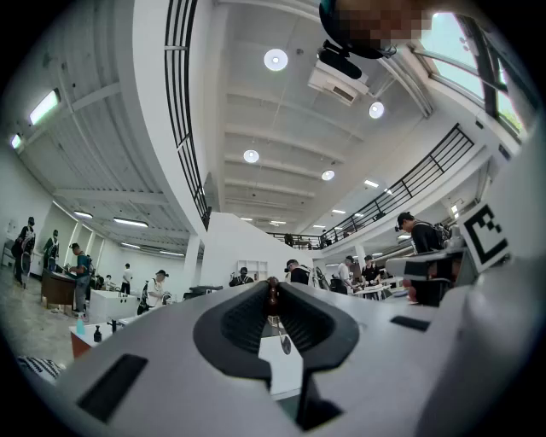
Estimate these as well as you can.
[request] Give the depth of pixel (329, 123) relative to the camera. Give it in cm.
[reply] 432.0 cm
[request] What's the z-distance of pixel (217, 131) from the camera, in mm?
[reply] 3675 mm
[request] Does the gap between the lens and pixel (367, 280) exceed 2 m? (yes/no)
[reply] yes
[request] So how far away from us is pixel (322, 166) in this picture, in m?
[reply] 6.509 m
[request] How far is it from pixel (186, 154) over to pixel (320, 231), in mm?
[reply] 11082 mm
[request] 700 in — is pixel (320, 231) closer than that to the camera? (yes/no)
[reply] yes
